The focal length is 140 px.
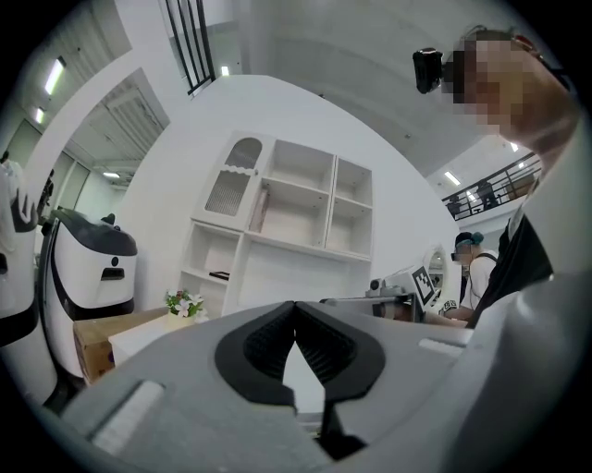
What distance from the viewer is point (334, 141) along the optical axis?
120.6 centimetres

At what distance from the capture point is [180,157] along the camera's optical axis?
0.957 m

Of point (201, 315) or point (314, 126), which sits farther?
point (314, 126)

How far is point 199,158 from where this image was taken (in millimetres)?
973

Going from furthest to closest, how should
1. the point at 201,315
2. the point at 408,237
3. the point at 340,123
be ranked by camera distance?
the point at 340,123 → the point at 408,237 → the point at 201,315

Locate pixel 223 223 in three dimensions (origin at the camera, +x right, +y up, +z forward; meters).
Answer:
(-0.347, 0.056, 0.641)

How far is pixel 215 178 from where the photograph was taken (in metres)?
0.685

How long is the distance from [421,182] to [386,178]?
683 millimetres

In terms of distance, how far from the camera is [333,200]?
30.04 inches

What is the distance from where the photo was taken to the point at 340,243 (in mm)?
974

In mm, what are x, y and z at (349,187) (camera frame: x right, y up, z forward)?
(457, 390, 1092)

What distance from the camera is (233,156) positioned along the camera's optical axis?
73.4 cm

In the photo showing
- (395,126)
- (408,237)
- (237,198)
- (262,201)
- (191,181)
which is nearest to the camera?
(237,198)

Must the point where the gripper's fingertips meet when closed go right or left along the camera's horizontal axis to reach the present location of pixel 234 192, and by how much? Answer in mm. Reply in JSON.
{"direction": "left", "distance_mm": 323}

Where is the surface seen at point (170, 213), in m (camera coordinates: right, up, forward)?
(-0.932, 0.156, 0.847)

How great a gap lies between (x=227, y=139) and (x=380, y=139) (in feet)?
5.741

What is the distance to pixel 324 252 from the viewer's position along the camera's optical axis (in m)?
0.735

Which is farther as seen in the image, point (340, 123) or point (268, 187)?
point (340, 123)

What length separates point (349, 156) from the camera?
1189 mm

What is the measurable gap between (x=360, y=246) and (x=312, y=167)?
2.209ft

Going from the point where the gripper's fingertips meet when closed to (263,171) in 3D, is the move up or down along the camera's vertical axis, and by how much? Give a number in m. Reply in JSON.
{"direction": "up", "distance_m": 0.407}

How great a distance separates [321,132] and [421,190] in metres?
1.349

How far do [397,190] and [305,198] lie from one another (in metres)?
1.059

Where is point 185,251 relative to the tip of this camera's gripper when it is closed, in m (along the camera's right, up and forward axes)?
(-0.552, -0.033, 0.484)

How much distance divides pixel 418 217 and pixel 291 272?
1.420 metres

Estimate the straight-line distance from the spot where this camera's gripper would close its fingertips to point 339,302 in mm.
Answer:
80

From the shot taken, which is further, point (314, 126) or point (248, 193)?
point (314, 126)
